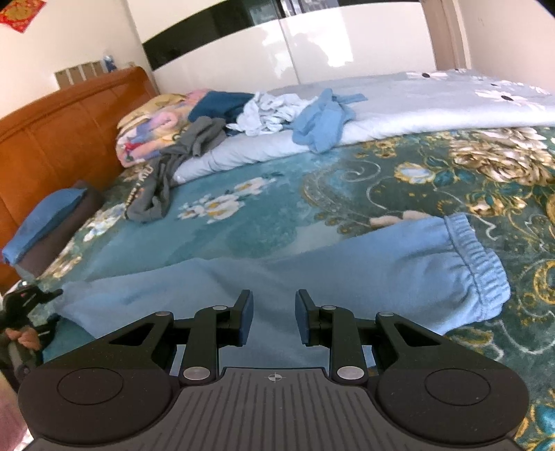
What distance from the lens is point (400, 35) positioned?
1203mm

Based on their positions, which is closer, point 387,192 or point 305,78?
point 387,192

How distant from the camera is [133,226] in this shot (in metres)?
0.58

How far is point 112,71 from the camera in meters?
1.14

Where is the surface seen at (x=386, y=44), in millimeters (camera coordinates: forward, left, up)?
(1279, -760, 1306)

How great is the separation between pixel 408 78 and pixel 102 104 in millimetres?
1560

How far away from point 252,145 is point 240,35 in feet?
4.70

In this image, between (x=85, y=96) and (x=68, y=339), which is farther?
(x=85, y=96)

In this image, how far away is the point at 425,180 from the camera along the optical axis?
13.87 inches

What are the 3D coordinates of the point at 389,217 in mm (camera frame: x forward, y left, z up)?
(313, -148, 25)

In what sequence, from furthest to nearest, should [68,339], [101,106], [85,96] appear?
[101,106] > [85,96] > [68,339]

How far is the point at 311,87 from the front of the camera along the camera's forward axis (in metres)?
1.04

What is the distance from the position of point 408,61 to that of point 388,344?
6.474 ft

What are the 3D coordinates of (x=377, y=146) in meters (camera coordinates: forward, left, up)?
(0.498, -0.217, 0.191)

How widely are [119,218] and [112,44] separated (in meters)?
1.60

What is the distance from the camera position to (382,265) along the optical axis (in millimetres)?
236

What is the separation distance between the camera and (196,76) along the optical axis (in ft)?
5.36

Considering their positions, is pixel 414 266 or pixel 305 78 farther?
pixel 305 78

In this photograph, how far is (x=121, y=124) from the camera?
1090 millimetres

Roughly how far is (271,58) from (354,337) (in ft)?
6.26

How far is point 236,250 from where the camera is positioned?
0.37m

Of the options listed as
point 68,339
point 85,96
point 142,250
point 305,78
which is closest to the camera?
point 68,339

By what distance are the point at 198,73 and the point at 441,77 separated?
64.05 inches
